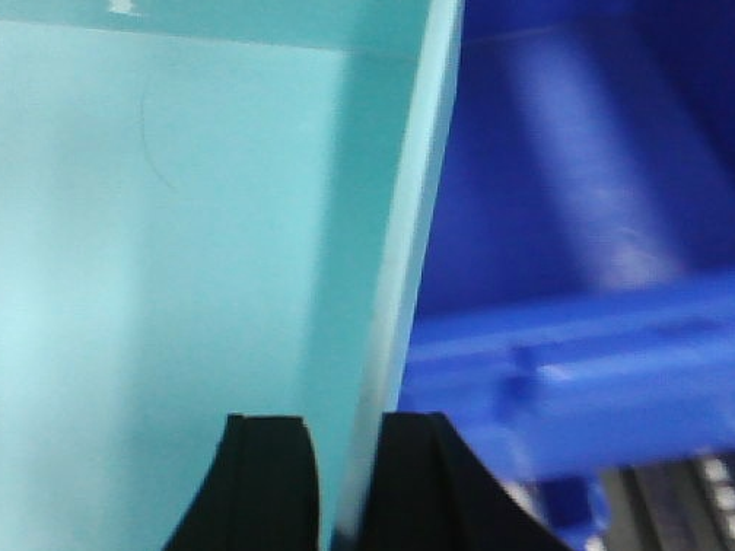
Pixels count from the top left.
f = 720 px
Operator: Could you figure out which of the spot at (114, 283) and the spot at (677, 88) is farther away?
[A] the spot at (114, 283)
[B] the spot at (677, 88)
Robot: [B] the spot at (677, 88)
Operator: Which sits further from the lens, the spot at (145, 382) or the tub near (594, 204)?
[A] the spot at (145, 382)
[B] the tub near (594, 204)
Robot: [B] the tub near (594, 204)
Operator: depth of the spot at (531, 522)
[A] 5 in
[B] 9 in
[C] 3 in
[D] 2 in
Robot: [C] 3 in
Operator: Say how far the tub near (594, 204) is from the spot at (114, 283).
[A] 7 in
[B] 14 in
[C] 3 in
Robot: [B] 14 in
